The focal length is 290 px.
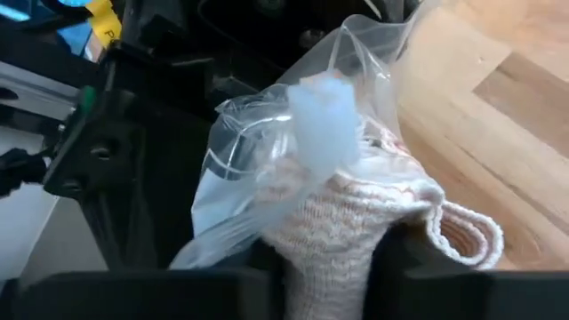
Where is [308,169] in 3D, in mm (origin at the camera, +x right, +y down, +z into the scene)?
(5, 2, 76)

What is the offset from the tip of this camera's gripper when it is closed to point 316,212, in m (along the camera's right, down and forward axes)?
(-0.003, -0.006, -0.036)

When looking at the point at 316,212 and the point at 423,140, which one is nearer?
the point at 316,212

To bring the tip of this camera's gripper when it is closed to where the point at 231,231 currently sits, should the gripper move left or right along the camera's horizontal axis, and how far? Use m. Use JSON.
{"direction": "left", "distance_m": 0.027}

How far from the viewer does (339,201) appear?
0.238ft

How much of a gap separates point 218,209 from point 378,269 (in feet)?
0.160

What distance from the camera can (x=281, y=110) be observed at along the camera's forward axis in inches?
3.63

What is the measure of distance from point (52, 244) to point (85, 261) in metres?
0.588

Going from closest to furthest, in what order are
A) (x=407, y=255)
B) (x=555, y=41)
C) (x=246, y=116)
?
(x=407, y=255)
(x=246, y=116)
(x=555, y=41)

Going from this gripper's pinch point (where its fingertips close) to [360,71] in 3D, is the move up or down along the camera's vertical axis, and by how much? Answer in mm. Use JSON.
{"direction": "up", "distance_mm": 50}

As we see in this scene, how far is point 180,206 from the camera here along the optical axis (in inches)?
4.83

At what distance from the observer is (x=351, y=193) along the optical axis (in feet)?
0.237

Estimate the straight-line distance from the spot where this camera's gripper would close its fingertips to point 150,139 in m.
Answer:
0.072

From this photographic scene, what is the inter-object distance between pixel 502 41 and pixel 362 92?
8.81 inches

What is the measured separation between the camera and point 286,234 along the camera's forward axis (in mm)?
73

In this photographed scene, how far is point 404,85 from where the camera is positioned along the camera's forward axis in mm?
282

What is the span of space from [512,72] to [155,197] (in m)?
0.285

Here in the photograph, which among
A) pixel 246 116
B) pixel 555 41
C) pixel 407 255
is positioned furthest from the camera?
pixel 555 41

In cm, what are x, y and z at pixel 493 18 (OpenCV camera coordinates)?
(17.8, -12.4, 24.7)

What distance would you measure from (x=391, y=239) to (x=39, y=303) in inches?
2.67

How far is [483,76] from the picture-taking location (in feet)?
0.816

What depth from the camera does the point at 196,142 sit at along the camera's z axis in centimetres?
11.7

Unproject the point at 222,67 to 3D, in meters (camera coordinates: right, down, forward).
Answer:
(-0.024, -0.035, 0.105)

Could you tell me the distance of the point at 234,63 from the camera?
10.5 cm

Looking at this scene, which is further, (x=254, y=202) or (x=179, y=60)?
(x=179, y=60)

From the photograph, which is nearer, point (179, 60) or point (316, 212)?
point (316, 212)
